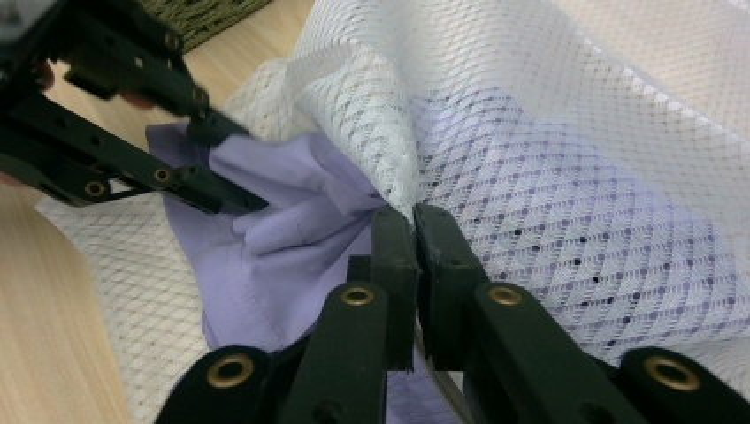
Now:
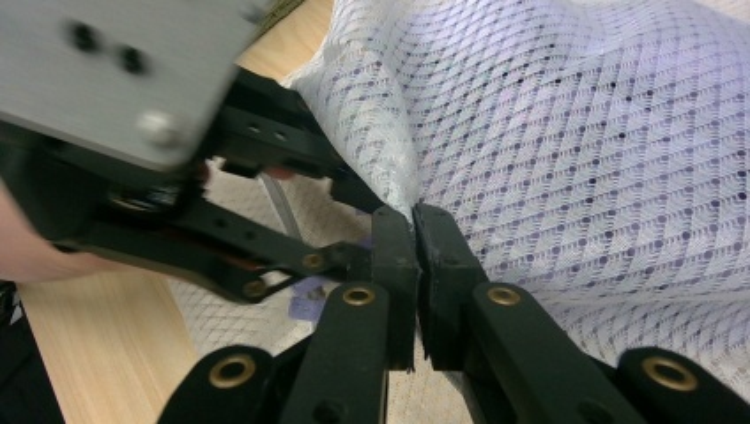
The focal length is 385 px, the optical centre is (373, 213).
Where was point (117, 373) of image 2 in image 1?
[57, 372]
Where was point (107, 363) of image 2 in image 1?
[44, 358]
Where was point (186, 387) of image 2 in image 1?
on the gripper
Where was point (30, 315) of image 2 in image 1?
out of view
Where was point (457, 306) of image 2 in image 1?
on the gripper
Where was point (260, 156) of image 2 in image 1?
moved
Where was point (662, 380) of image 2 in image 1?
on the gripper
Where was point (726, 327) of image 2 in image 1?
hidden
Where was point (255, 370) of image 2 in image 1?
on the gripper
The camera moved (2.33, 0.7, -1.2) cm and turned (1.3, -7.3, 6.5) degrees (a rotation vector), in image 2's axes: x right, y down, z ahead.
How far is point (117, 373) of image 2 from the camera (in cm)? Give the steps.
Match in image 1: (57, 372)
Lens distortion: small
Corrected for the turn = (57, 372) rotated by (-1.3, 7.3, -6.5) degrees = (147, 398)
Shift in x = 147 − 117 = 30 px
Pixels from centre = 147 − 373 = -226 px
Depth = (focal length × move right − pixels from centre × move ahead) ÷ shift = (385 × 2.33 − (-226) × (-1.2)) ÷ 30 = (897.05 − 271.2) ÷ 30 = 625.85 ÷ 30 = 20.9 cm
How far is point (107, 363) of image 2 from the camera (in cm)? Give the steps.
Match in image 1: (44, 358)
Lens distortion: small
Corrected for the turn = (44, 358) rotated by (-1.3, 7.3, -6.5) degrees = (135, 385)
Shift in x = 135 − 107 = 28 px
Pixels from centre = 135 − 373 = -238 px
Depth = (focal length × move right − pixels from centre × move ahead) ÷ shift = (385 × 2.33 − (-238) × (-1.2)) ÷ 28 = (897.05 − 285.6) ÷ 28 = 611.45 ÷ 28 = 21.8 cm
